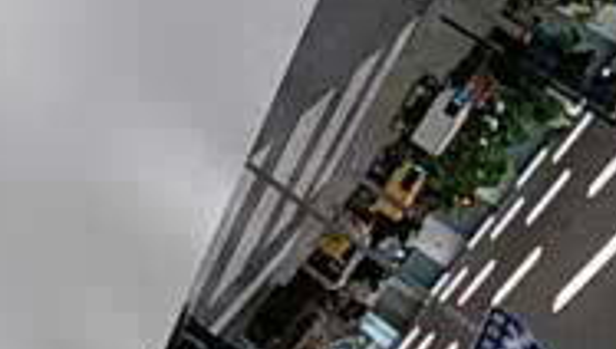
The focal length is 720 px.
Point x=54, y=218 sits 0.41 m from the camera.
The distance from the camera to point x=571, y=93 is 7.70 m.
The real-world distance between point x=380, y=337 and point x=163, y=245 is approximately 7.65 m.
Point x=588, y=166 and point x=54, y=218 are 7.90 m apart.
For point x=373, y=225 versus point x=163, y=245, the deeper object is point x=373, y=225.
